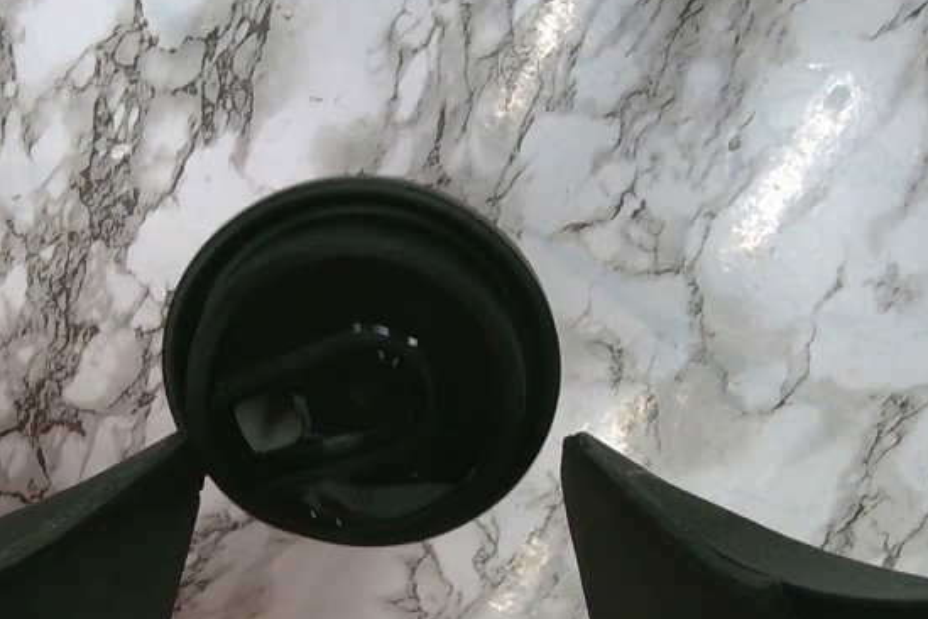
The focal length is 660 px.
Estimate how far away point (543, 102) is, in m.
0.225
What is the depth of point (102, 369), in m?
0.259
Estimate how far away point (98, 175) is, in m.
0.245
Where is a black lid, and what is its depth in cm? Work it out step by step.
Pixel: (360, 320)
Opposite edges: (164, 361), (558, 361)
Size in pixels = 558 − 164 = 394 px
Real size ≈ 8.7 cm
Distance = focal length × real size / size in pixels = 660 × 8.7 / 394 = 14.6 cm
